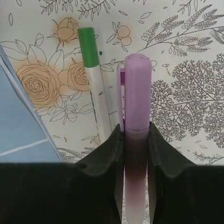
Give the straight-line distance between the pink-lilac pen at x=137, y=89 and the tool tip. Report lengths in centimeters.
About 4.8 centimeters from the pink-lilac pen at x=137, y=89.
